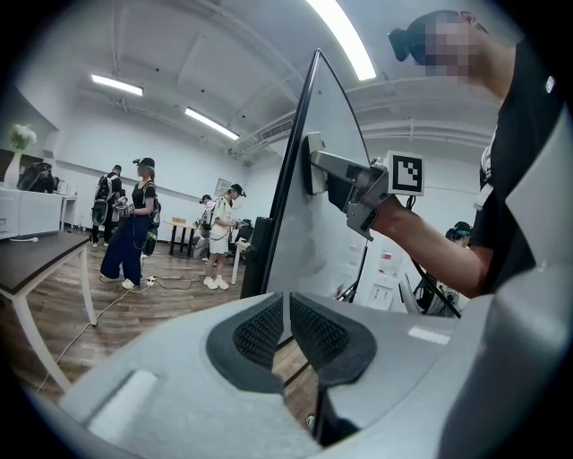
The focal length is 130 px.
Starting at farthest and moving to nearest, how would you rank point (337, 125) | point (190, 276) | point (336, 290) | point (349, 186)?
1. point (190, 276)
2. point (336, 290)
3. point (337, 125)
4. point (349, 186)

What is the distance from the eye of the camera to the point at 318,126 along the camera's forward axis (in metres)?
0.281

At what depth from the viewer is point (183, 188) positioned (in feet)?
10.233

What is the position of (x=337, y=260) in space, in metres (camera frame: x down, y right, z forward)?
(0.136, 0.209, 0.538)

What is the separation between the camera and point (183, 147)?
2.862 m

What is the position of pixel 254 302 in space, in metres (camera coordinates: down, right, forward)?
(0.054, -0.023, 0.089)

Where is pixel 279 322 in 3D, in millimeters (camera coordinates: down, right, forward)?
(76, -6, 96)

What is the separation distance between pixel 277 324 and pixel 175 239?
167.93 inches

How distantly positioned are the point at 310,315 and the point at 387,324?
4.7 cm

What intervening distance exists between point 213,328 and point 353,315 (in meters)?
0.076

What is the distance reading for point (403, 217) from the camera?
0.184m

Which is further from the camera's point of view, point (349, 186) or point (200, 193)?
point (200, 193)

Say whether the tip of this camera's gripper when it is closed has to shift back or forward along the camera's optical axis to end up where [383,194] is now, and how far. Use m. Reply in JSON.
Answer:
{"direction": "forward", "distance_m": 0.070}

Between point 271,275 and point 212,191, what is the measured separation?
4.350 m

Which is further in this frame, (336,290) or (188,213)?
(188,213)

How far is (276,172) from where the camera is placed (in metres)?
3.667

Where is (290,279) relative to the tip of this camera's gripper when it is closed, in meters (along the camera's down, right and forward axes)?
(0.062, 0.000, 0.183)

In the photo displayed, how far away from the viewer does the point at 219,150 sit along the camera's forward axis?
3656 millimetres

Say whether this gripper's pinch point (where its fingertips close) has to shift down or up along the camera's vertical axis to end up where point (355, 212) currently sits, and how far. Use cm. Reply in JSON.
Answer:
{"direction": "up", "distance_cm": 8.2}

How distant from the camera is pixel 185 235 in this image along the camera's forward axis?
326.0cm

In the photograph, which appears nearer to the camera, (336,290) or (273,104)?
(336,290)

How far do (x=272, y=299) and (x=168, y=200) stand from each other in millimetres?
4303

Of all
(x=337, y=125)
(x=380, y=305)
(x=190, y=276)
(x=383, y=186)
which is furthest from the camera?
(x=190, y=276)

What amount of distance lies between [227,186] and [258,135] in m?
1.863

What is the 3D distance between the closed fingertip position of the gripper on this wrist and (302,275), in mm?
232

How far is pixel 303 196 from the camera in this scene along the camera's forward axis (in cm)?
28.1

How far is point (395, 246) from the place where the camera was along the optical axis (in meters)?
1.584
